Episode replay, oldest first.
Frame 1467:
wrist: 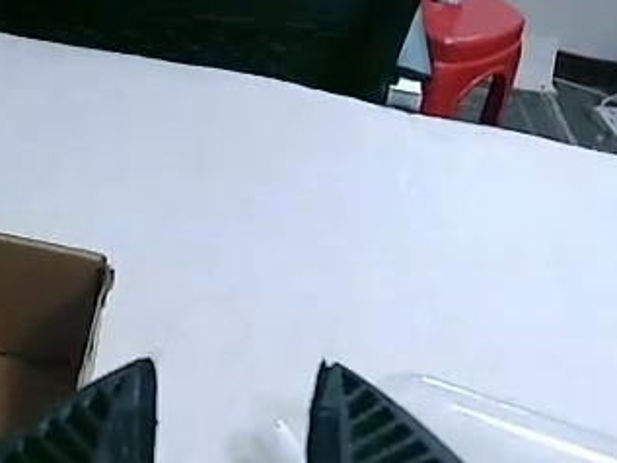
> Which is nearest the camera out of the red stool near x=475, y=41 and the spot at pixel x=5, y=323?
The spot at pixel x=5, y=323
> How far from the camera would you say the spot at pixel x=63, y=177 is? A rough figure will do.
378 mm
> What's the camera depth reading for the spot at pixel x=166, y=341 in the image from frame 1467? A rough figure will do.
317 mm
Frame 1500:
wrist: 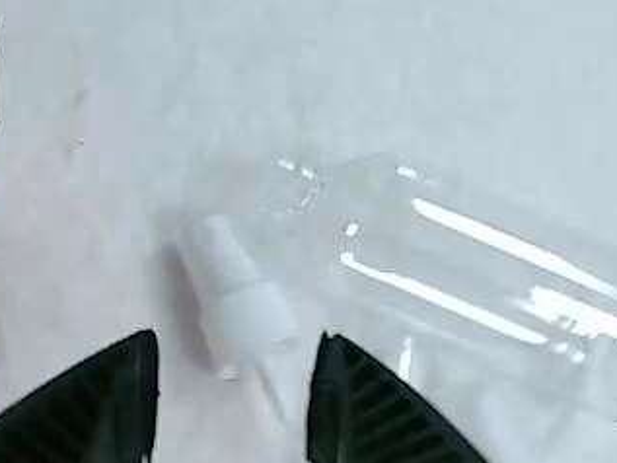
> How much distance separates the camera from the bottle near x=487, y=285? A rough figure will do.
270 mm
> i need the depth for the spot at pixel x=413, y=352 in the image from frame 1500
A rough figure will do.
255 mm
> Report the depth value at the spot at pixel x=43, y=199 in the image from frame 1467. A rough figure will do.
364 mm
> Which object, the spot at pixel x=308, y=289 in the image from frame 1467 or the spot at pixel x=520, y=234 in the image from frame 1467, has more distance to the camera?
The spot at pixel x=520, y=234 in the image from frame 1467
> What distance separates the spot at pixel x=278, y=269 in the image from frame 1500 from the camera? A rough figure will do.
252 mm
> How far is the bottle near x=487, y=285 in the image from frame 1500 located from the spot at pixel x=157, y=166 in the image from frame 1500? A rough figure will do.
103 mm
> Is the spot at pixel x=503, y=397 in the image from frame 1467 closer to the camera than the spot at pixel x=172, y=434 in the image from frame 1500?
Nope
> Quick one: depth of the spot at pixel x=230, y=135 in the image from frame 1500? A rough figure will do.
265 mm
